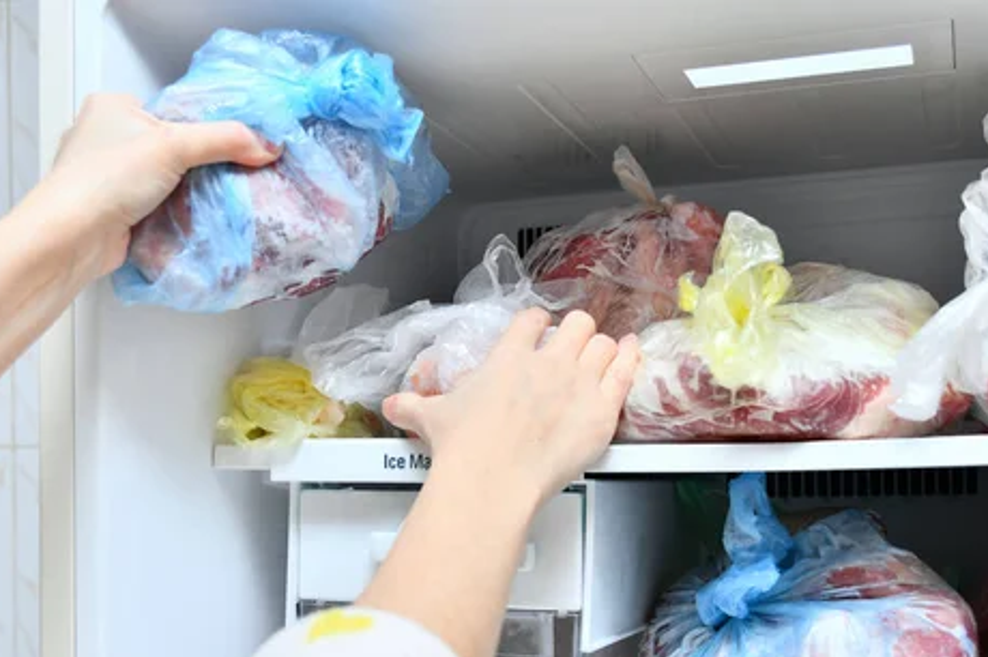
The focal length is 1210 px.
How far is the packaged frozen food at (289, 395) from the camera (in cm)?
81.4
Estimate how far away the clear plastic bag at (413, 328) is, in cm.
80.5
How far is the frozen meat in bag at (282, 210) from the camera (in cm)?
71.4
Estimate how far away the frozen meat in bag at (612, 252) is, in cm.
86.7
